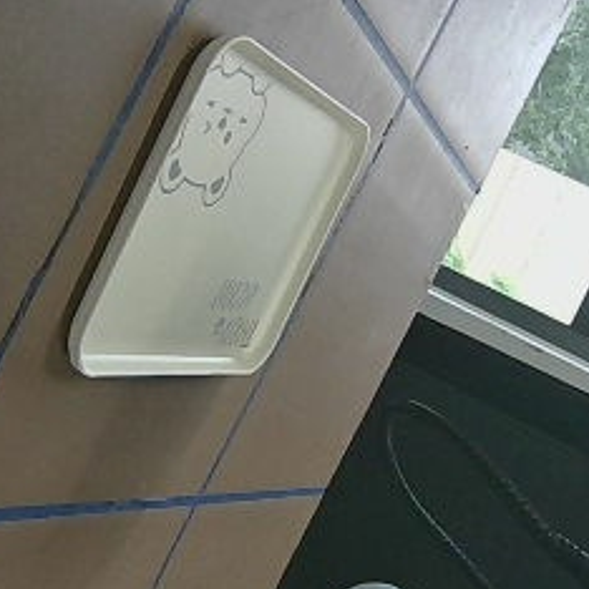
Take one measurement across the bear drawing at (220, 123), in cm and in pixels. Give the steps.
Physical size ≈ 7.8 cm
Endpoints: (192, 184), (246, 71)
Size in the image = sqrt((246 - 192)^2 + (184 - 71)^2) = 125 px
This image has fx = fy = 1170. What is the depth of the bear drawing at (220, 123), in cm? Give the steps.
Distance = focal length * physical size / size in the image = 1170 * 7.8 / 125 = 73.0 cm
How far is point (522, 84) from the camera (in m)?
1.356
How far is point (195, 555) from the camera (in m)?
1.046
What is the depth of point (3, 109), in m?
0.529
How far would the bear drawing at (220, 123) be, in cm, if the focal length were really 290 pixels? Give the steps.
Distance = focal length * physical size / size in the image = 290 * 7.8 / 125 = 18.1 cm
